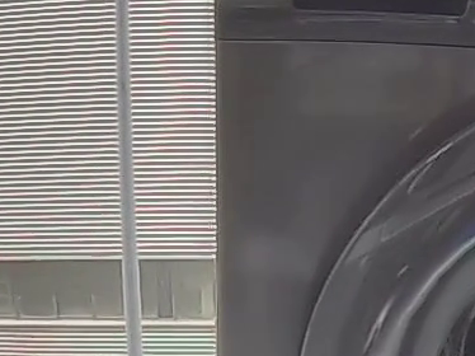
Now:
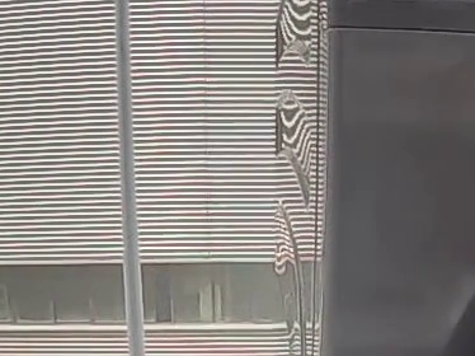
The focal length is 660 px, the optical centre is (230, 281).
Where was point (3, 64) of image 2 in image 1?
[3, 62]
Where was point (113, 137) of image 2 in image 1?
[113, 118]
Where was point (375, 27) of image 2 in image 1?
[247, 37]
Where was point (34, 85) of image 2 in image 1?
[31, 81]
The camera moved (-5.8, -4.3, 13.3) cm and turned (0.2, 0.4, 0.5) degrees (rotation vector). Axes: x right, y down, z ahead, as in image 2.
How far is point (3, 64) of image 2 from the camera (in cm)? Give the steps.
In image 1: (3, 62)
Lens distortion: too large to triangulate
Estimated depth ≈ 92.6 cm
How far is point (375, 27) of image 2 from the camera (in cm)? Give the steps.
In image 1: (247, 37)
Lens distortion: too large to triangulate
Estimated depth ≈ 28.4 cm
